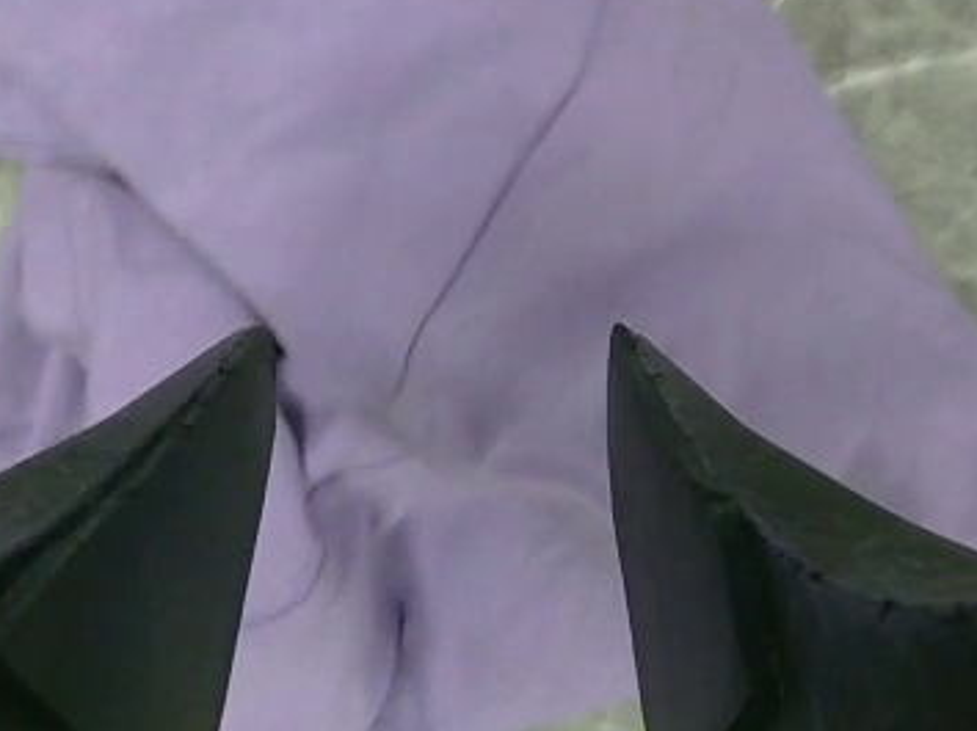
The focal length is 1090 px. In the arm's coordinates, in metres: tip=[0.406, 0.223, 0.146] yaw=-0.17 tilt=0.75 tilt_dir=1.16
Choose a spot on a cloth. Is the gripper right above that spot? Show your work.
Cloth: at (426, 100)
Going straight down, the gripper lands at: (368, 251)
Gap right in the image ≈ 0.013 m
Gap up in the image ≈ 0.031 m
Image right, in the arm's axes = (cos(yaw), sin(yaw)) = (cos(-0.17), sin(-0.17)) = (0.986, -0.169)
Image up, in the arm's axes = (-sin(yaw), cos(yaw)) = (0.169, 0.986)
Move = gap right * image right + gap up * image up = 0.013 * (0.986, -0.169) + 0.031 * (0.169, 0.986) = (0.018, 0.028) m
Goal = tip + move = (0.406, 0.223) + (0.018, 0.028) = (0.424, 0.251) m
Distance to move = sqrt(0.018^2 + 0.028^2) = 0.033 m
Lined up (within 0.02 m)? 0.033 >= 0.02, so no
